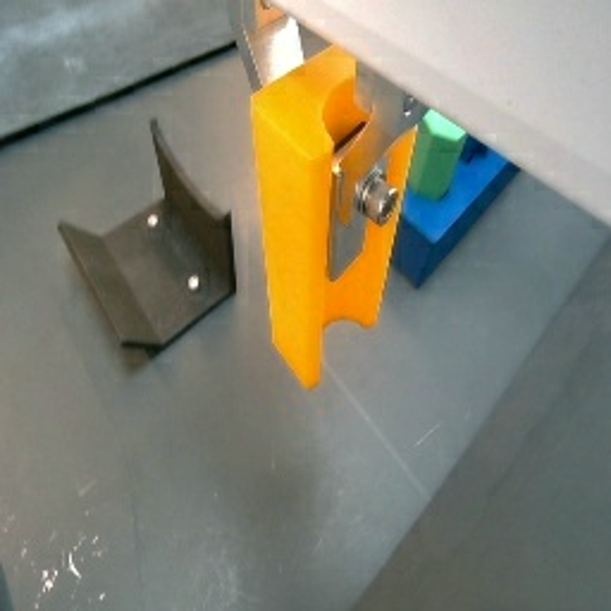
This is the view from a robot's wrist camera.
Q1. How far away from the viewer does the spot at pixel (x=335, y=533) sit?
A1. 26.1 centimeters.

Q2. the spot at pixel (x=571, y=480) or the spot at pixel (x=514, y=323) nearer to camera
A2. The spot at pixel (x=571, y=480).

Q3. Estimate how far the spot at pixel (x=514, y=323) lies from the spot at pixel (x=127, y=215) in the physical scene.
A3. 39.3 centimeters.

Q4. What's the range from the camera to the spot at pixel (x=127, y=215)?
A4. 38.5 centimeters.

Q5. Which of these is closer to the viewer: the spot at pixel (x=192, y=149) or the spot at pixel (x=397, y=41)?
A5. The spot at pixel (x=397, y=41).

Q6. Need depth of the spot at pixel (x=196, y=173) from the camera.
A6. 42.1 centimeters.

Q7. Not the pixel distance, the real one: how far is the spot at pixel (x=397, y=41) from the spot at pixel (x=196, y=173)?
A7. 37.9 centimeters.

